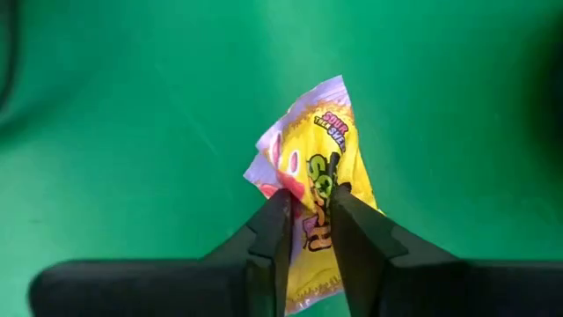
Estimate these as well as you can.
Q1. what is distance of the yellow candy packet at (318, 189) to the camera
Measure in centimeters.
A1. 10.1 centimeters

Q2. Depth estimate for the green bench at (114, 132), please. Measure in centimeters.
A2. 14.7 centimeters

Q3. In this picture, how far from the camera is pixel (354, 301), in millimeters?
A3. 80 millimeters

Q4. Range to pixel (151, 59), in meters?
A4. 0.151 meters

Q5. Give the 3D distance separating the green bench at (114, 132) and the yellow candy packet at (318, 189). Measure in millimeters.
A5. 112 millimeters

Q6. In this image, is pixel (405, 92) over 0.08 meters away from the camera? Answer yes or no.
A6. Yes

